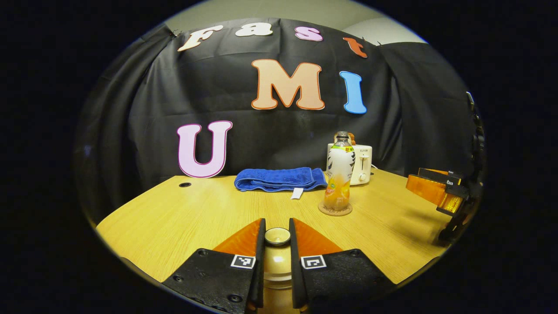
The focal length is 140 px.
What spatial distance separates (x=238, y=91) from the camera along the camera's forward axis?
20.82 inches

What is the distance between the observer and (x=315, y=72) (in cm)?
52.6

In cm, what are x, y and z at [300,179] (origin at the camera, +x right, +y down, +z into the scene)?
(7.5, 8.4, 49.7)

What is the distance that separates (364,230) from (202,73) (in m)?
0.859

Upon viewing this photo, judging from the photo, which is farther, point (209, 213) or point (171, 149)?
point (171, 149)

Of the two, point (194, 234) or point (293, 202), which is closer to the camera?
point (194, 234)

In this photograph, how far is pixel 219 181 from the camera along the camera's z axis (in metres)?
0.528

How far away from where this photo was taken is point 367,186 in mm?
440

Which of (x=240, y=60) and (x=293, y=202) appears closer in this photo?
(x=293, y=202)

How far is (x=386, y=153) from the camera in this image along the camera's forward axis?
2.092 ft

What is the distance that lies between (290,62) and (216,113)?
433 millimetres

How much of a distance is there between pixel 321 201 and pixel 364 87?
2.329 feet

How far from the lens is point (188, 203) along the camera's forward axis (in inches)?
12.50

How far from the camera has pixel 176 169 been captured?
54.3cm

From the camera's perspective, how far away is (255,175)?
0.506 meters

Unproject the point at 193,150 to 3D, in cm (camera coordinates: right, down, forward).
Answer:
(-38.5, -4.0, 53.6)

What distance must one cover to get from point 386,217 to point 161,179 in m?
0.904

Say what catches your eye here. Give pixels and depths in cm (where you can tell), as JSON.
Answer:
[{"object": "wooden table", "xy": [196, 214], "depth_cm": 27.4}, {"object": "folded blue towel", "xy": [279, 179], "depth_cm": 48.7}, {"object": "water bottle", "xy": [337, 176]}, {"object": "teacup lid", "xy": [277, 236]}, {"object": "round coaster", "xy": [335, 209], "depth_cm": 29.5}]
